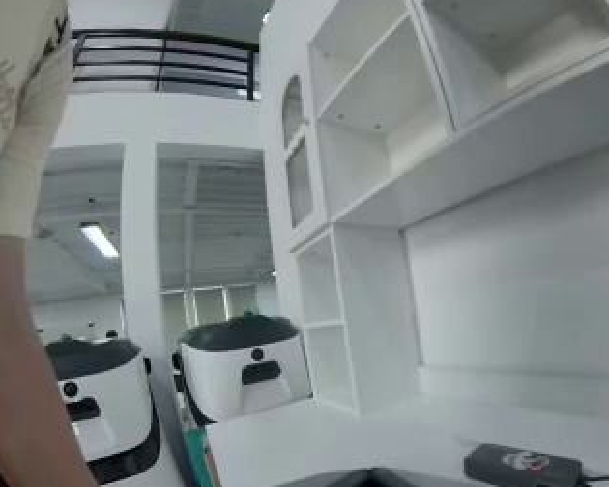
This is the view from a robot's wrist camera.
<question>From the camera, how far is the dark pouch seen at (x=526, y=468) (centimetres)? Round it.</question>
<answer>22 centimetres</answer>
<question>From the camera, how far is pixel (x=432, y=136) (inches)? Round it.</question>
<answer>30 inches</answer>
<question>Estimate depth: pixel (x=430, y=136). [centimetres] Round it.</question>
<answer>77 centimetres</answer>
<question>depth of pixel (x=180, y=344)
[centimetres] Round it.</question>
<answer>127 centimetres</answer>
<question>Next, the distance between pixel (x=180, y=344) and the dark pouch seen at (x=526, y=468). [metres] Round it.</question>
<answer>1.37 metres</answer>
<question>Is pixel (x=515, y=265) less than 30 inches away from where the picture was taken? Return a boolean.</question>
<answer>true</answer>
